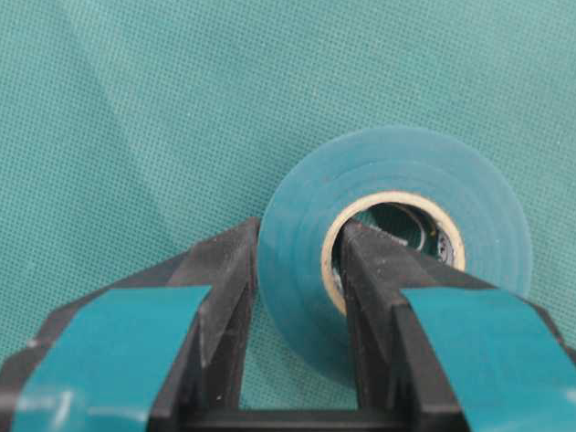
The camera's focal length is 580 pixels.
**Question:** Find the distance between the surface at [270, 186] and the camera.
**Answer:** Around 0.167 meters

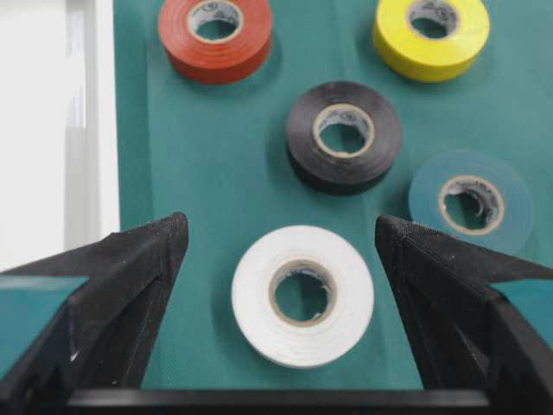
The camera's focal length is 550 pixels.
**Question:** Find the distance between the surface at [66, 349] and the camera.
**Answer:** Around 0.092 meters

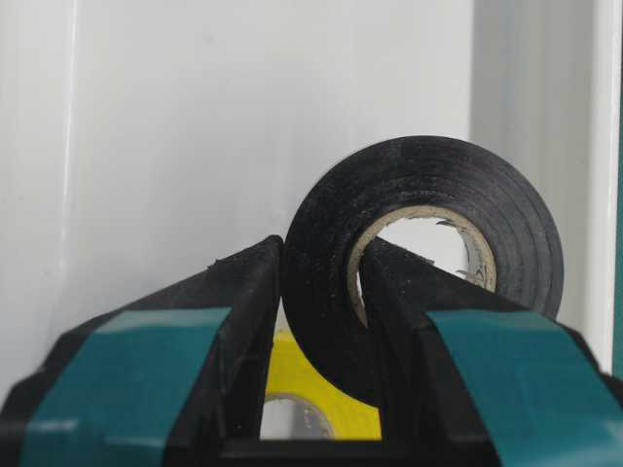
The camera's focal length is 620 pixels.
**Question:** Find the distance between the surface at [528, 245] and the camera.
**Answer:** Around 0.139 meters

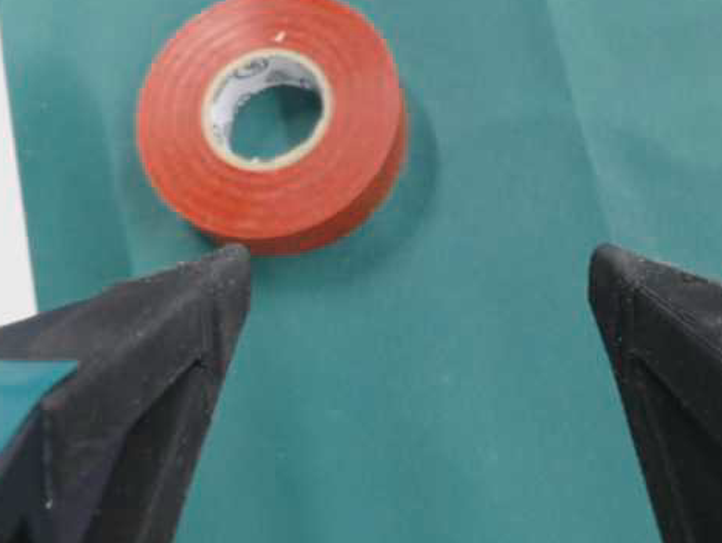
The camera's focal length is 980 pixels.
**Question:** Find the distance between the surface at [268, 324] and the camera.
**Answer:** Around 0.272 meters

